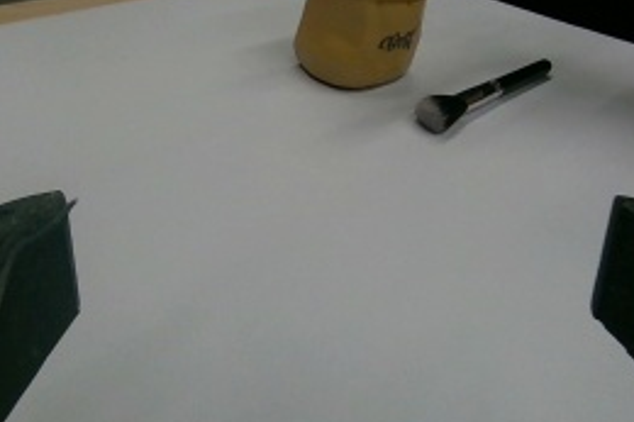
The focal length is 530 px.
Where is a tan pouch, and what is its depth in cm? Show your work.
Pixel: (357, 37)
Opposite edges: (309, 2), (418, 29)
Size in pixels = √((418 − 309)² + (29 − 2)²) = 112 px
Actual size ≈ 7.1 cm
Distance = focal length × actual size / size in pixels = 530 × 7.1 / 112 = 33.6 cm
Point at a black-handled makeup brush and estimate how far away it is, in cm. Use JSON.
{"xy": [440, 110], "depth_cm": 30.4}
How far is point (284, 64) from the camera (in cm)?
37.4
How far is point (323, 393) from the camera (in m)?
0.170
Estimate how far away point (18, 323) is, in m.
0.071
